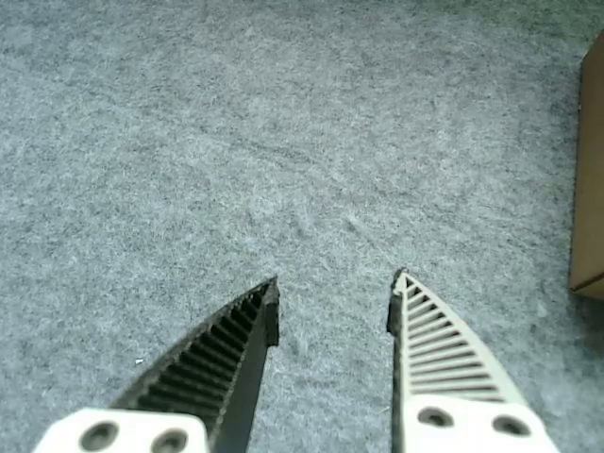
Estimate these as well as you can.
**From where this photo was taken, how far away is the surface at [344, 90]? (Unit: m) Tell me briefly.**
The depth of the surface at [344, 90] is 0.249 m.

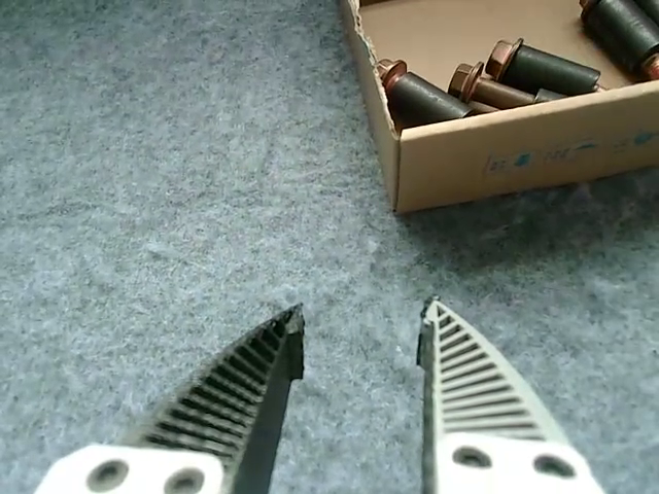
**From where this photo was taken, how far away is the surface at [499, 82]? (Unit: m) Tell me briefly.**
The depth of the surface at [499, 82] is 0.201 m.

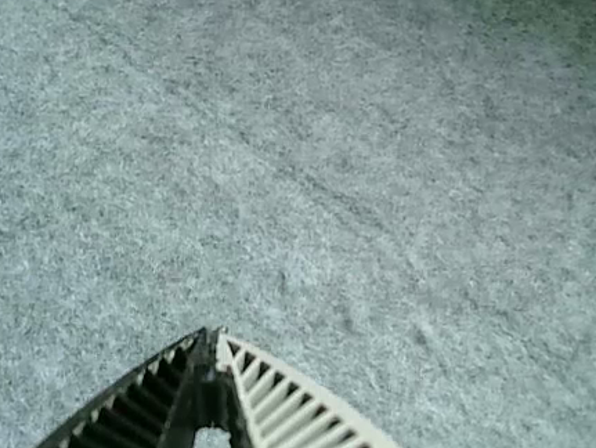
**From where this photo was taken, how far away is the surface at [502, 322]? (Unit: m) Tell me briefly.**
The depth of the surface at [502, 322] is 0.223 m.

